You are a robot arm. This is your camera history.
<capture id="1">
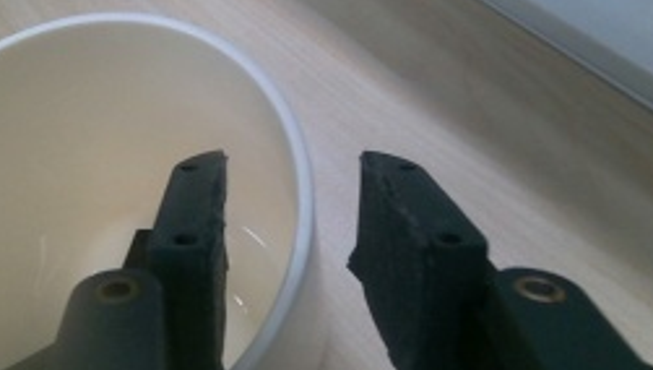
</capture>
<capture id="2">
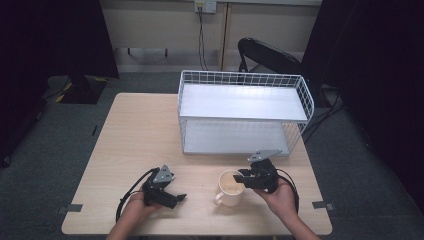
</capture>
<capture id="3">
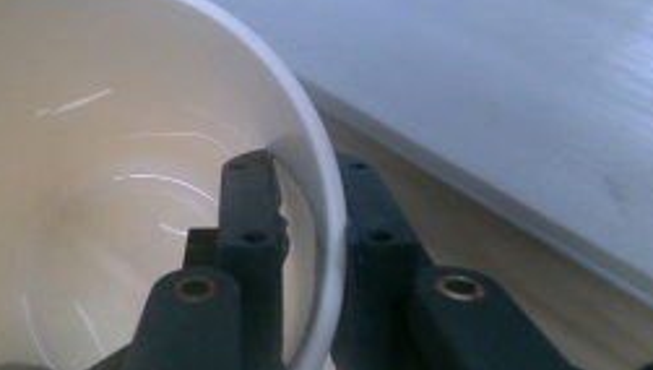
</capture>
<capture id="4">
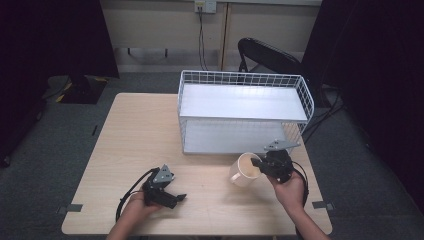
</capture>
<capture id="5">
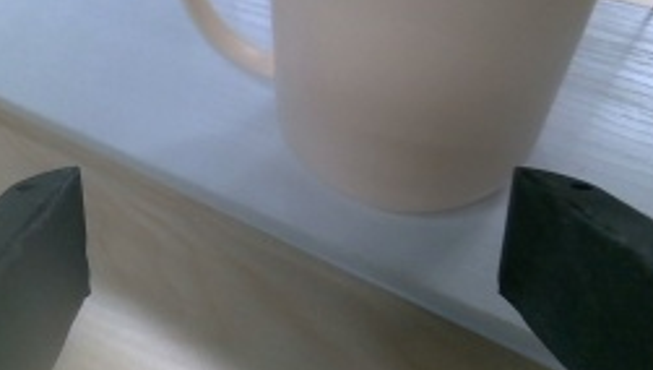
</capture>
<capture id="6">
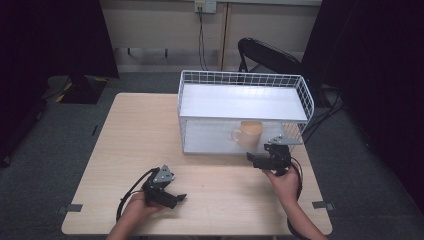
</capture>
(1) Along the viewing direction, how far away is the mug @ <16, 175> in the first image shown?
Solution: about 13.6 centimeters
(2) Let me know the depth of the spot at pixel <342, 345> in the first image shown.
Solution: about 16.9 centimeters
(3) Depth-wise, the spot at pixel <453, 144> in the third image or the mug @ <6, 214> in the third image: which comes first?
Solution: the mug @ <6, 214> in the third image
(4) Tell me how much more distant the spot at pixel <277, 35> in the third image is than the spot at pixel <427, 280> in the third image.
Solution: about 15.4 centimeters
